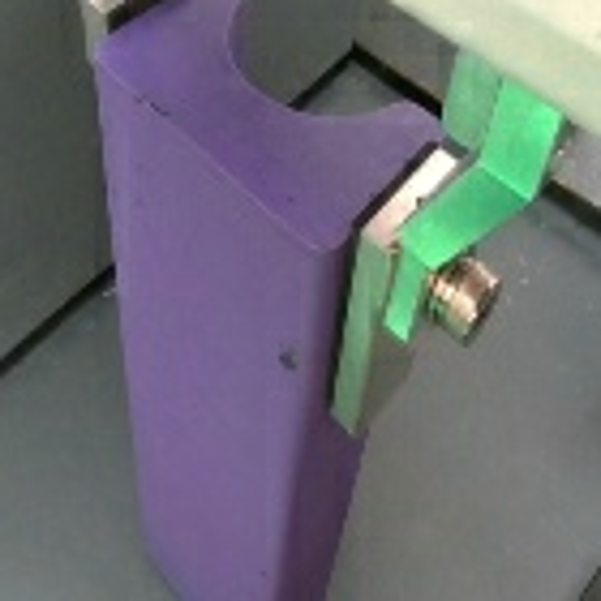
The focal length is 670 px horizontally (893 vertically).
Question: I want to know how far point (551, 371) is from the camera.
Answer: Roughly 29.0 centimetres.

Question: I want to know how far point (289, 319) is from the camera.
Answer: Roughly 12.1 centimetres.

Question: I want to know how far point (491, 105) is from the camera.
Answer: Roughly 10.7 centimetres.

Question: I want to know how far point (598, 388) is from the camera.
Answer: Roughly 28.8 centimetres.

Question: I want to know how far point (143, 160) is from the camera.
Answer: Roughly 13.5 centimetres.

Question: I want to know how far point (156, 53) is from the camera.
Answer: Roughly 13.6 centimetres.

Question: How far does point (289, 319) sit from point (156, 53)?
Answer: It comes to 5.0 centimetres.

